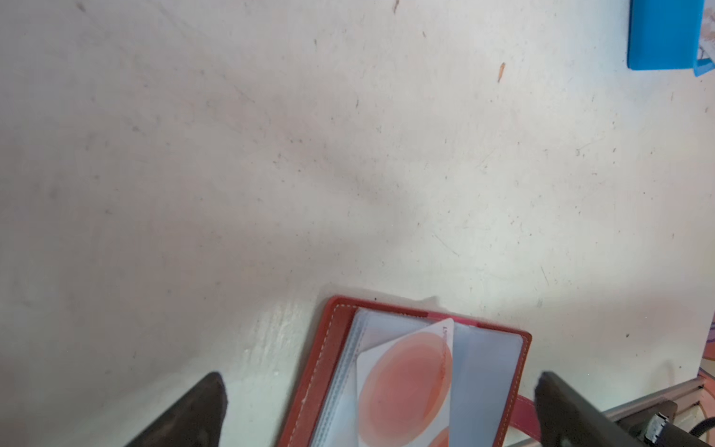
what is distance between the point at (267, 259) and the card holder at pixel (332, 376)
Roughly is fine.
It comes to 5 cm.
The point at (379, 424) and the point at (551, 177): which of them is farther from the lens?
The point at (551, 177) is further.
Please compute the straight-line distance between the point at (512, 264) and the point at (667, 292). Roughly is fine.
Roughly 32 cm.
